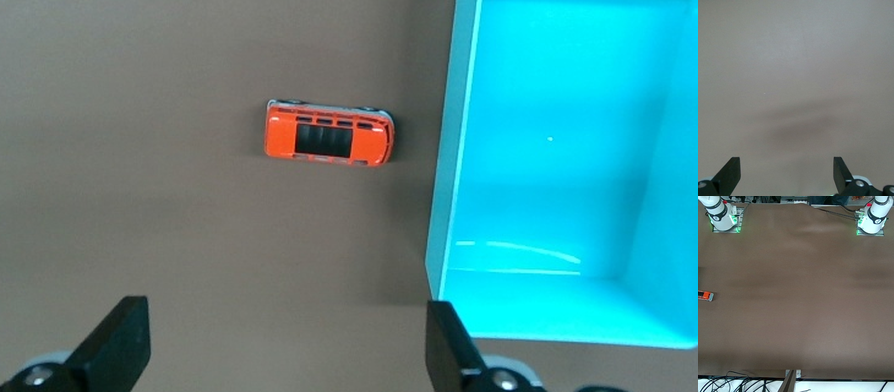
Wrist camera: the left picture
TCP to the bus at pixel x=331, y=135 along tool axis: 26.7 cm.
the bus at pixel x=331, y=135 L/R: Right.
